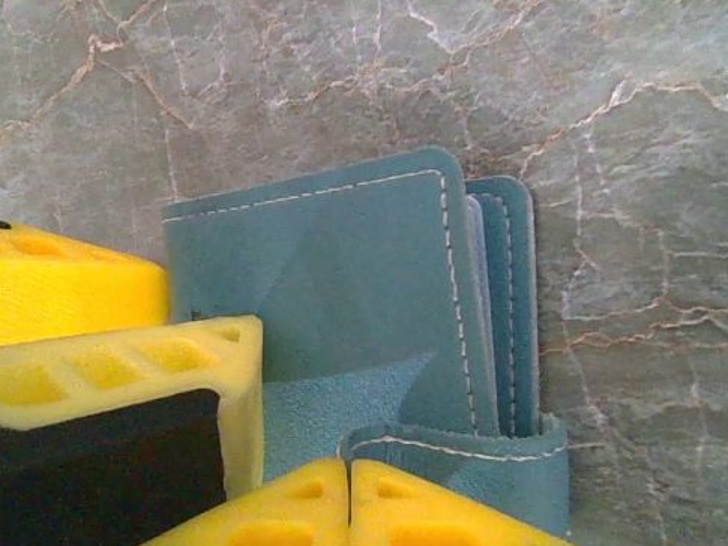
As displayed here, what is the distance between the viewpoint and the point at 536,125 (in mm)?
102

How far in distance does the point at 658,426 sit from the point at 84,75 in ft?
0.53

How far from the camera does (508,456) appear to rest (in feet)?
0.30

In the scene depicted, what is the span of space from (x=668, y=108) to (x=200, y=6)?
10.5 cm

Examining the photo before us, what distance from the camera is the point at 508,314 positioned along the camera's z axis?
0.10m

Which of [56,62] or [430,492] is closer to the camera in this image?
[430,492]

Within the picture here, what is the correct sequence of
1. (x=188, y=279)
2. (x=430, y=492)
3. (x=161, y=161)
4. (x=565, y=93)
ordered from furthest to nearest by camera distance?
(x=161, y=161)
(x=188, y=279)
(x=565, y=93)
(x=430, y=492)

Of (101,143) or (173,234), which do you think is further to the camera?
(101,143)

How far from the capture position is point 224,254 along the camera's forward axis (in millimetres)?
117

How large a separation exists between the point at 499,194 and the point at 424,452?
0.04 meters

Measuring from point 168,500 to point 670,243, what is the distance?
0.08 meters

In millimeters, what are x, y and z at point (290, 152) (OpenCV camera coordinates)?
(-16, -26, 128)

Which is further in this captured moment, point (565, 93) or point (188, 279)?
point (188, 279)

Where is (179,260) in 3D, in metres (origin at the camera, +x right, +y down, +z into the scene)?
(-0.040, -0.003, 0.126)

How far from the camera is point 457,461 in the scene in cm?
9.4

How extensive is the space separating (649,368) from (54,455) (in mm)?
87

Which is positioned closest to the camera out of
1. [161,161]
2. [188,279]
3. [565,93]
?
[565,93]

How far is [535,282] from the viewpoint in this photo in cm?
10.0

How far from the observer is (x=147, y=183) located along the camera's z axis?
0.15 metres

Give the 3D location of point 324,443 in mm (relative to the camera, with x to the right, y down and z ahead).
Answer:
(-7, 32, 110)

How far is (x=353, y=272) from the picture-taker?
101 millimetres

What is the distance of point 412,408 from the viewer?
0.10 meters

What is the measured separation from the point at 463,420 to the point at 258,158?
0.07 m
